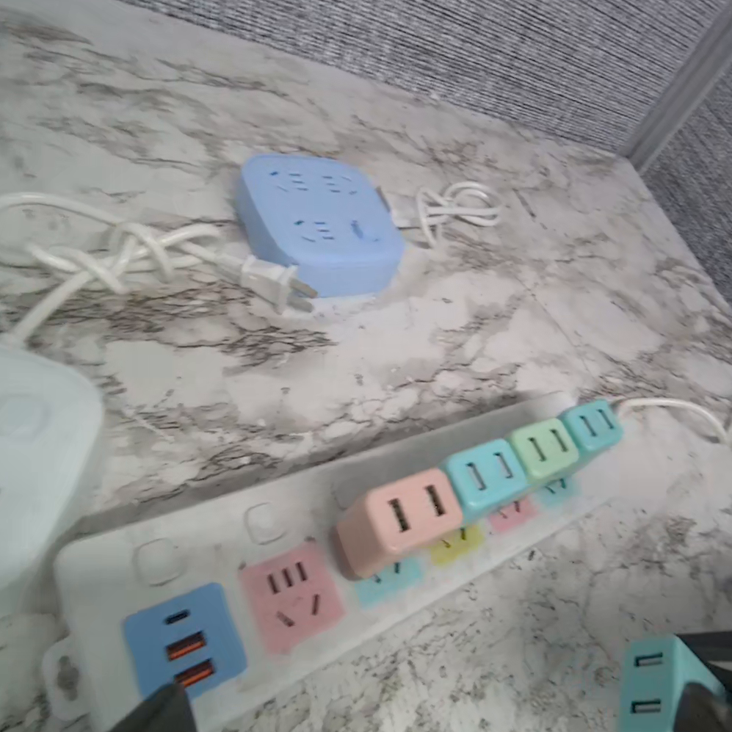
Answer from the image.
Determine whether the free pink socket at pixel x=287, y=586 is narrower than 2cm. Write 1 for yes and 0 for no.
0
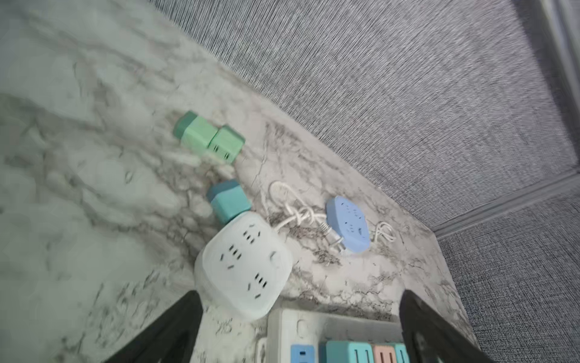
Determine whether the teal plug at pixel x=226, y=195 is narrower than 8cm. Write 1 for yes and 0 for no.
1
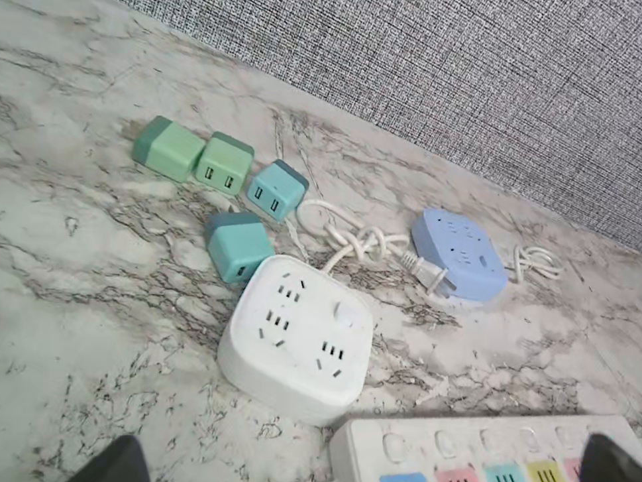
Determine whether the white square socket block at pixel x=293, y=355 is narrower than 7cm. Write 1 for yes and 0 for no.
0
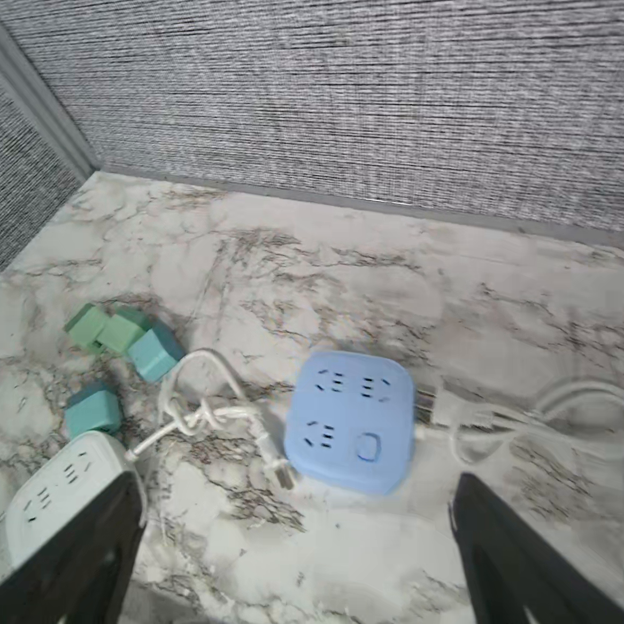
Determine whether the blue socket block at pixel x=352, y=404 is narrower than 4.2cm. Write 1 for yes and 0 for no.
0
